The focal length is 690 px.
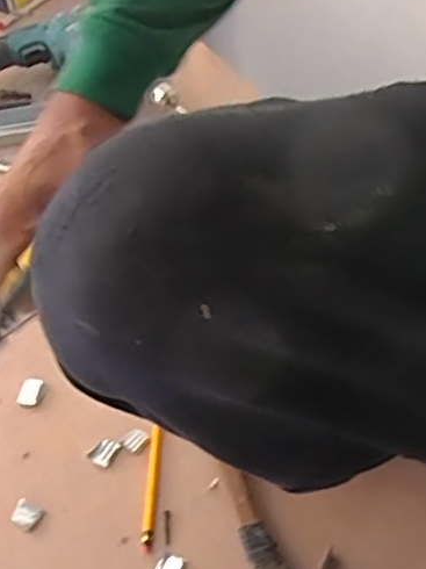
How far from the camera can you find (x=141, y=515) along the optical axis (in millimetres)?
597

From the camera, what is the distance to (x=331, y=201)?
28.6 cm

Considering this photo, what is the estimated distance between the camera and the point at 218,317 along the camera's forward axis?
25.9 centimetres

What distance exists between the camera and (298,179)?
28.2 centimetres

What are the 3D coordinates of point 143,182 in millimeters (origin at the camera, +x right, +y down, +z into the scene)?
(-27, -39, 271)

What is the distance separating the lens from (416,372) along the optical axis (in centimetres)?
28.2

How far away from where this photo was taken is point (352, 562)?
575 millimetres

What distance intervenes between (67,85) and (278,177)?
0.645 ft

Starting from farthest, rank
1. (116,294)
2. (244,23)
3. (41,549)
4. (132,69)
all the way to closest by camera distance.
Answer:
(41,549)
(244,23)
(132,69)
(116,294)

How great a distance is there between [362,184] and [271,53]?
0.775 feet

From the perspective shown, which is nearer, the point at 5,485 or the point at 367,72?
the point at 367,72

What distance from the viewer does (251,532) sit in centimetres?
56.7

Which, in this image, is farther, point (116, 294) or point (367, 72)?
point (367, 72)

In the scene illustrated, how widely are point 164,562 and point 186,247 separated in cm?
40.4

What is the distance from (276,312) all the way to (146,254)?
0.176ft

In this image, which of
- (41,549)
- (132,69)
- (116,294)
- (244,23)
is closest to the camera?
(116,294)

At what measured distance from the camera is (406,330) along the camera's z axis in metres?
0.278

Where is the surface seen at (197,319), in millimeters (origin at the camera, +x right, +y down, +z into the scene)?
(-6, 13, 258)

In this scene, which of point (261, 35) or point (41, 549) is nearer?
point (261, 35)

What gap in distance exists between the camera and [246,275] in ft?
0.851

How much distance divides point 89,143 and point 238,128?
0.130 m

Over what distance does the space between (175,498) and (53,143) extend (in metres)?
0.337

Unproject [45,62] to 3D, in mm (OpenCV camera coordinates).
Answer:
(-223, -293, 927)
